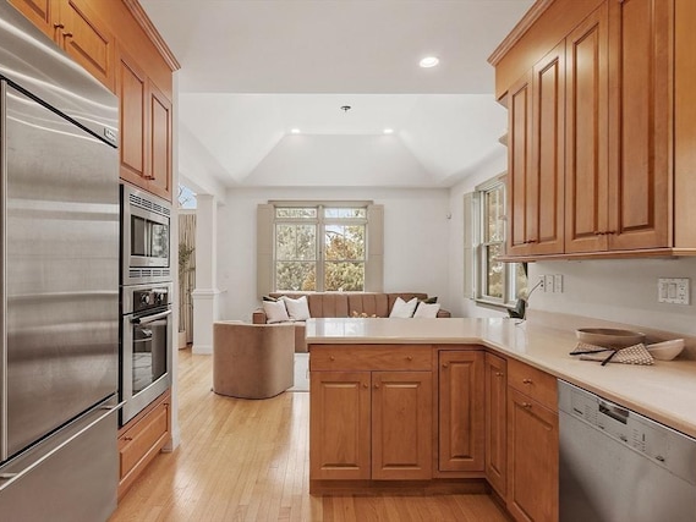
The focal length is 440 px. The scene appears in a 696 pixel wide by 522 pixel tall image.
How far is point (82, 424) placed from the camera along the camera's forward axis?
5.02 ft

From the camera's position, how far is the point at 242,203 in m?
7.33

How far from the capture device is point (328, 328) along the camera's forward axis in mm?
2658

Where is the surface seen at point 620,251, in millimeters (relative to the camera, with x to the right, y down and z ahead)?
(1033, -37, 1714)

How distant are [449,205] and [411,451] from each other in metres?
5.52

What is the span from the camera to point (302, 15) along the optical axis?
2350 mm

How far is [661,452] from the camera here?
1226 millimetres

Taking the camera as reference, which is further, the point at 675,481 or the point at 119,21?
the point at 119,21

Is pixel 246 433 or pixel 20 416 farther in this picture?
pixel 246 433

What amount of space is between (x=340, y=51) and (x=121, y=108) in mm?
1343

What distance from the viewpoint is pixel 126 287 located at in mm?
2138

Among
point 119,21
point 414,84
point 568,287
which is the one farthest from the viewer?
point 414,84

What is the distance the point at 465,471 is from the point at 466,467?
22 millimetres

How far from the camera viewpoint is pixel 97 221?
5.26ft

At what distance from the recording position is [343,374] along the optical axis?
93.4 inches

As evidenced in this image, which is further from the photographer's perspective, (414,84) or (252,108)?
(252,108)

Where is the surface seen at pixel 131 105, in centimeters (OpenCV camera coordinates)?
(-113, -81, 230)

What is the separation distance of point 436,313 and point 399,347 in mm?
3952

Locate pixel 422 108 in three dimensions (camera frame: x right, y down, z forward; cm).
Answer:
(88, -181, 529)

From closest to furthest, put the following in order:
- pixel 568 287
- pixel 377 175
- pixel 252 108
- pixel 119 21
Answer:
pixel 119 21 → pixel 568 287 → pixel 252 108 → pixel 377 175

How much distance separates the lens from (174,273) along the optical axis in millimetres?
2979

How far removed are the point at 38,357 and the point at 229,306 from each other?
611cm

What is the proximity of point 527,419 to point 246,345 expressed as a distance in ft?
9.13
